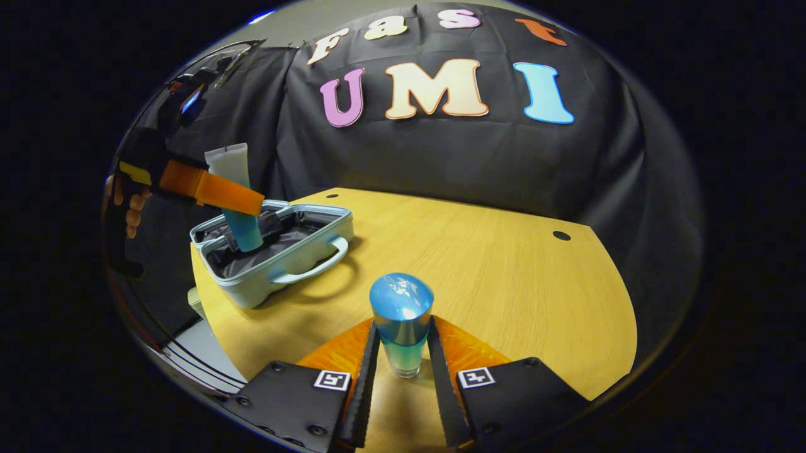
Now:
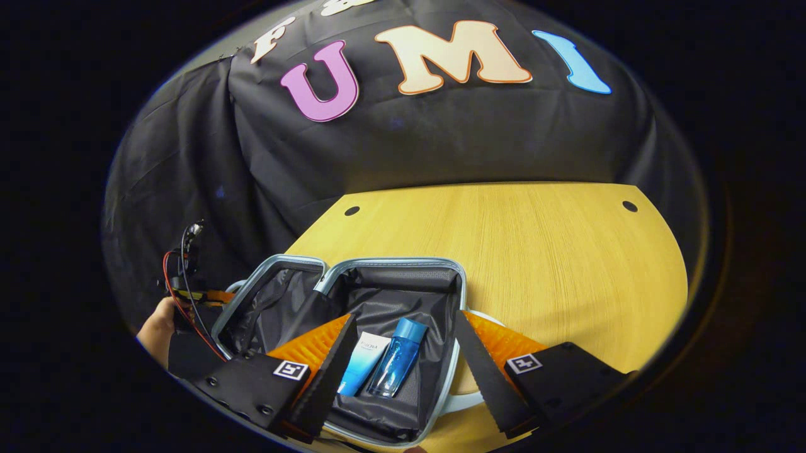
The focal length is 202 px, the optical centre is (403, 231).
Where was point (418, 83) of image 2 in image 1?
[399, 111]
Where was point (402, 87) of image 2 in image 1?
[388, 112]
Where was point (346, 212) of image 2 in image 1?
[327, 196]
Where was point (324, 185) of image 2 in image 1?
[324, 176]
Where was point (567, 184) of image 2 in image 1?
[510, 210]
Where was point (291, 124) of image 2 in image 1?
[316, 122]
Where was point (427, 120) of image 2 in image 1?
[400, 140]
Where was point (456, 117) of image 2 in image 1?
[420, 141]
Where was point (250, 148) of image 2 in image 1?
[283, 132]
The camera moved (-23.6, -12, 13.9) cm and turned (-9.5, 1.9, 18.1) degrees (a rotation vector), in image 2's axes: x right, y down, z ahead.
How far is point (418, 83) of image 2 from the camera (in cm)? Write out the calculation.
In image 1: (399, 111)
Lens distortion: too large to triangulate
Estimated depth ≈ 39.4 cm
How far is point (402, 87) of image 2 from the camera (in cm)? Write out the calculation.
In image 1: (388, 112)
Lens distortion: too large to triangulate
Estimated depth ≈ 40.8 cm
